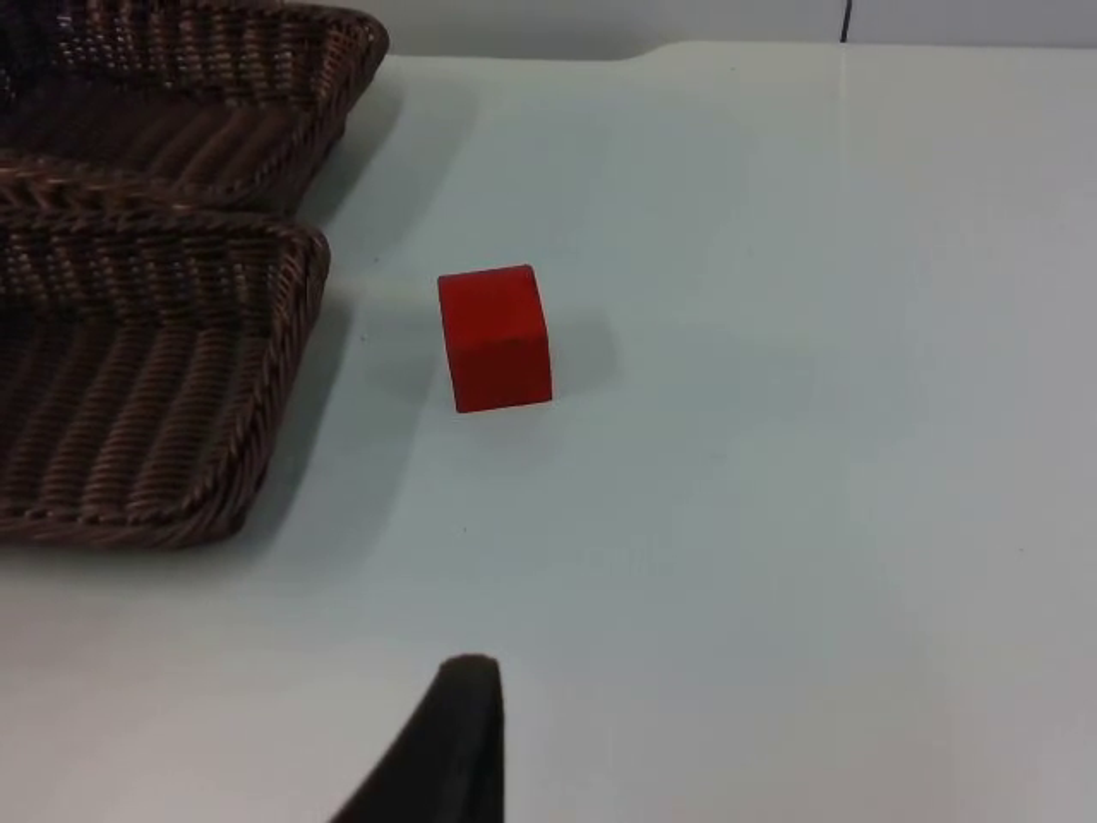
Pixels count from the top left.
[request] What distance is the red cube from the camera at in metres?
[reply] 0.477
[request] Width of the red cube please. Report lengths in metres.
[reply] 0.047
[request] How far does the red cube extend at its longest in metres?
[reply] 0.067
